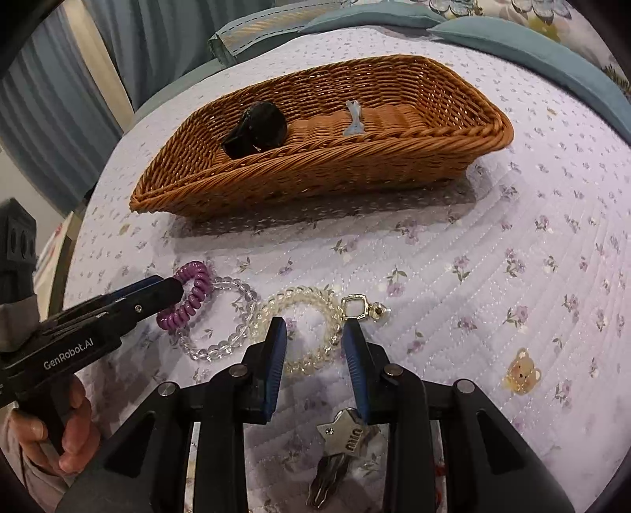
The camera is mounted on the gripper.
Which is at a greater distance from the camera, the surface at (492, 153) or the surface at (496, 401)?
The surface at (492, 153)
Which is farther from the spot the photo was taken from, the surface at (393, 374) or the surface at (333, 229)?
The surface at (333, 229)
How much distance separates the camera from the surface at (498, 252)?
4.6 inches
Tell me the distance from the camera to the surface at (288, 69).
16.8 inches
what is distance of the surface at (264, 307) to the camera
5.6 inches
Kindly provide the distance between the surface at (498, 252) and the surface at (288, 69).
22.2 inches
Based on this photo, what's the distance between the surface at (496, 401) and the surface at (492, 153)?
7.7 inches
